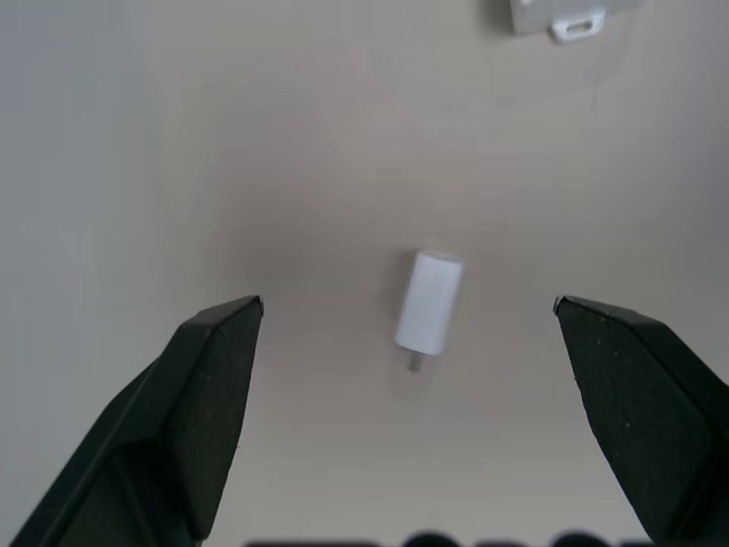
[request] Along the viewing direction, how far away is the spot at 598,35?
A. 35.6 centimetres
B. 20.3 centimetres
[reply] B. 20.3 centimetres
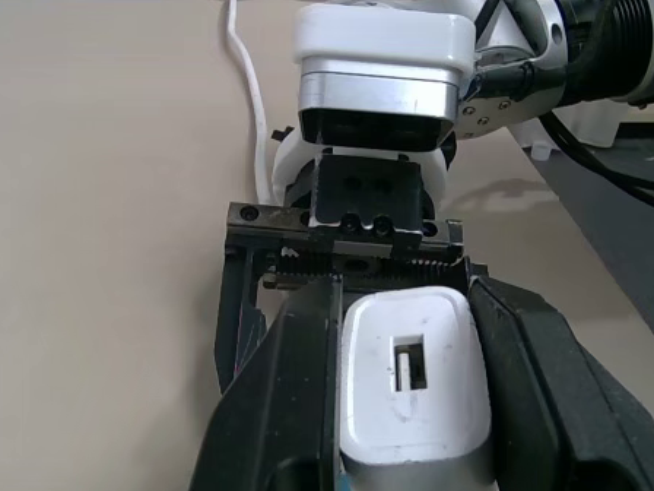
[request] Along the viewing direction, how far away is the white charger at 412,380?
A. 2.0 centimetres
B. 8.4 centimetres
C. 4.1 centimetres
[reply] B. 8.4 centimetres
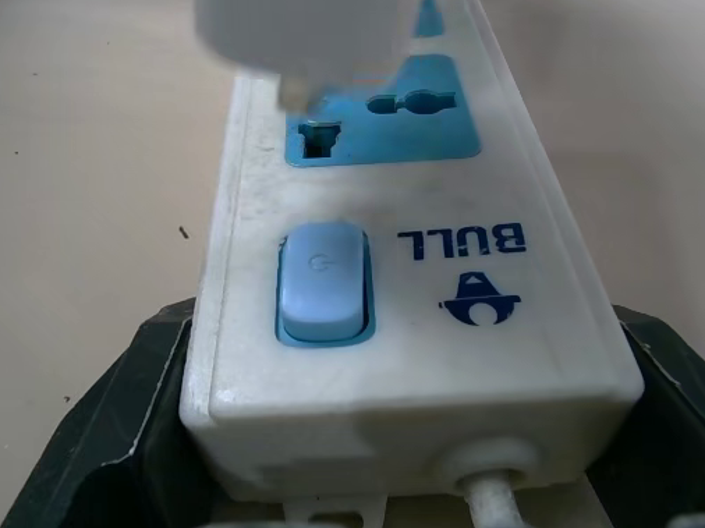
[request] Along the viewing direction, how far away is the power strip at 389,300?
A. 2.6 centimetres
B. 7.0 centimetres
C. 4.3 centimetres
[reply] B. 7.0 centimetres
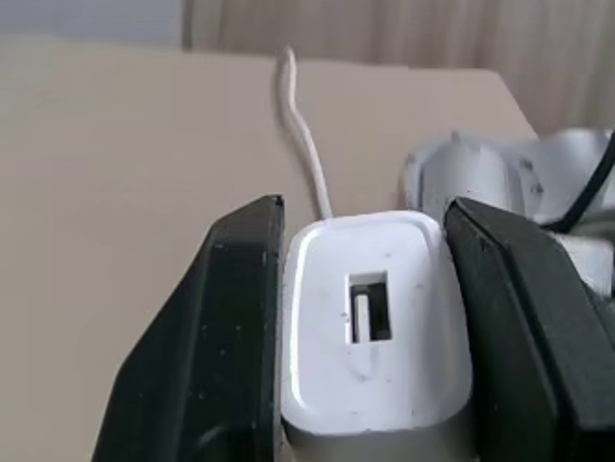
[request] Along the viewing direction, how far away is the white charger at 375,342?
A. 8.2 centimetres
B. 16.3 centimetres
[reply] A. 8.2 centimetres
